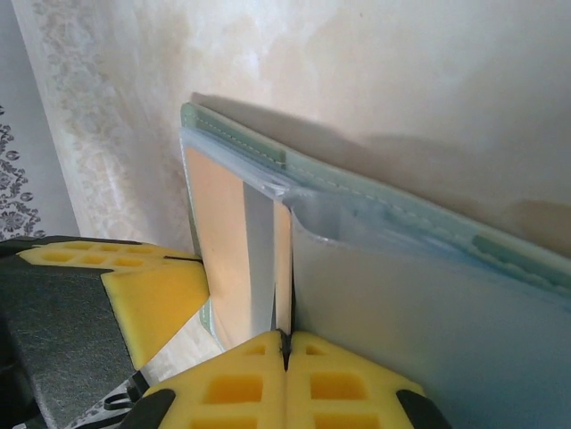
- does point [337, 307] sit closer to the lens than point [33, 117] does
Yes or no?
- yes
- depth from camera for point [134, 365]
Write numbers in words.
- twelve centimetres
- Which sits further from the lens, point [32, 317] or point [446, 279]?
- point [32, 317]
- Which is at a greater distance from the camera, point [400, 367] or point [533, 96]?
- point [400, 367]
